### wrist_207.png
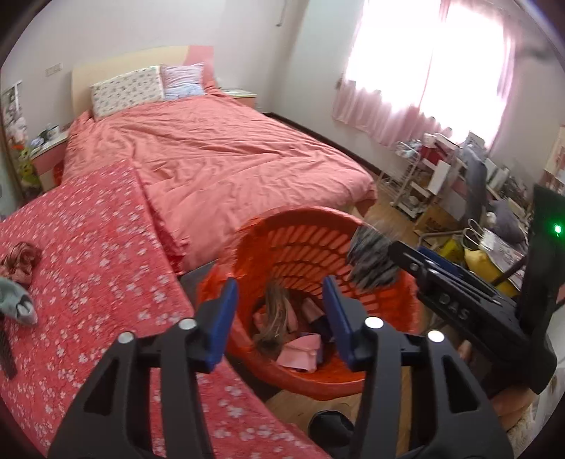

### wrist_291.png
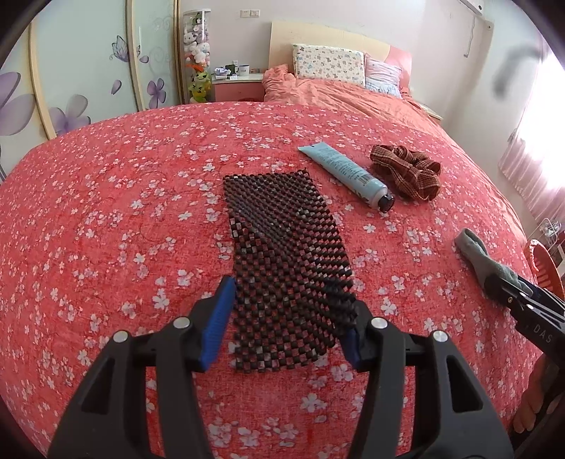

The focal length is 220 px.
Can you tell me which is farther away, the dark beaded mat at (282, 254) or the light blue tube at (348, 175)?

It's the light blue tube.

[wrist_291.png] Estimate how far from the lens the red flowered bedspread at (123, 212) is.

I'd say 15.3 cm.

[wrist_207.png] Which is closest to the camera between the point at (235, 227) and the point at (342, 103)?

I'd say the point at (235, 227).

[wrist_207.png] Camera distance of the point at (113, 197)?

26.4 cm, roughly.

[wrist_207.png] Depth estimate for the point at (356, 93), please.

Maybe 186.3 cm.

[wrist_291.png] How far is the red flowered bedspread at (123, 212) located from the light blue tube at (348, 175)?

Around 20.3 cm, point to point.

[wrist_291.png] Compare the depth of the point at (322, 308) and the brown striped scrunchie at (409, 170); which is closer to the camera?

The point at (322, 308), I think.

